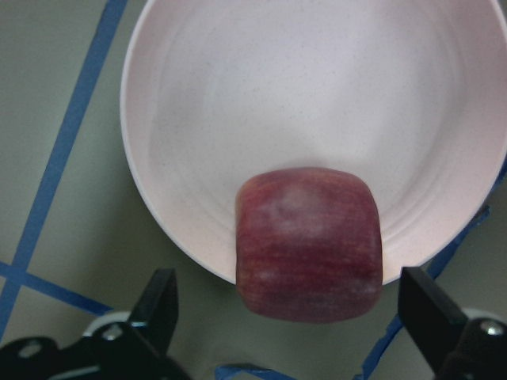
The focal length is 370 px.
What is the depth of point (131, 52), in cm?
17.2
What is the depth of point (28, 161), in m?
0.21
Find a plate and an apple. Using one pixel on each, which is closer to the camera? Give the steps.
Plate: at (384, 91), depth ≈ 20.3 cm
Apple: at (309, 241), depth ≈ 15.0 cm
Compare the depths: 15.0 < 20.3
Answer: apple
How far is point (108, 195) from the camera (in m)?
0.22
